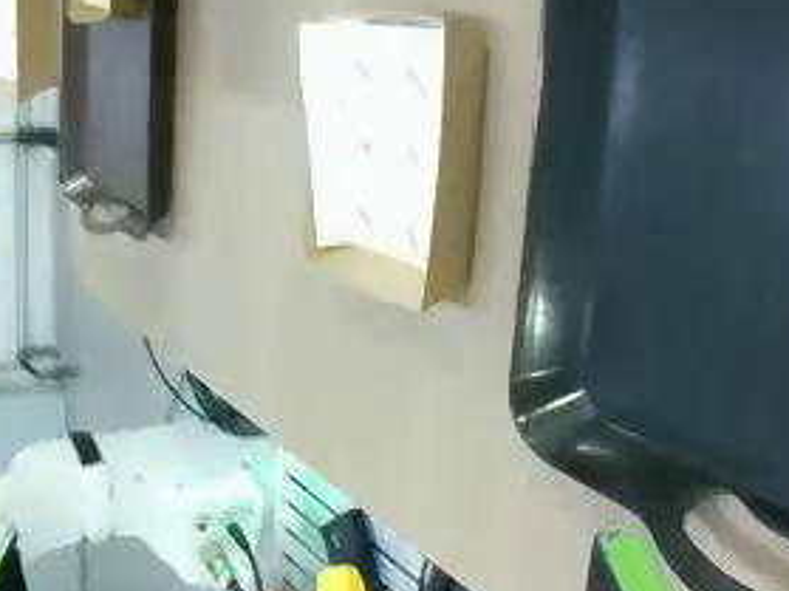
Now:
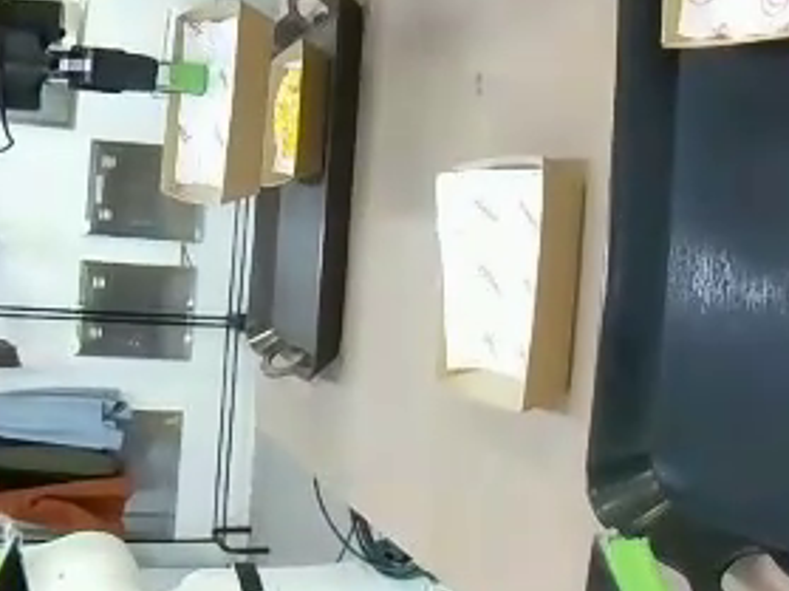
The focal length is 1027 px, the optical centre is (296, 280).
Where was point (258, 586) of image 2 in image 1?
[97, 456]
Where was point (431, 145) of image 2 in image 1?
out of view
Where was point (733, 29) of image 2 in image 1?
out of view
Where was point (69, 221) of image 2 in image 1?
out of view
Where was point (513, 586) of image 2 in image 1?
[408, 488]
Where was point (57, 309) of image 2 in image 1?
out of view
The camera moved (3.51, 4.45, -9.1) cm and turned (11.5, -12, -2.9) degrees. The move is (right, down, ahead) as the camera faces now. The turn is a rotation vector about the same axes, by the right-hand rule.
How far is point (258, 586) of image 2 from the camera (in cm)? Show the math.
Same point in image 1: (97, 456)
Lens distortion: too large to triangulate
Depth ~ 107.6 cm
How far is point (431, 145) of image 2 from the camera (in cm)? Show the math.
Same point in image 1: out of view, so can't triangulate
Depth ~ 76.2 cm
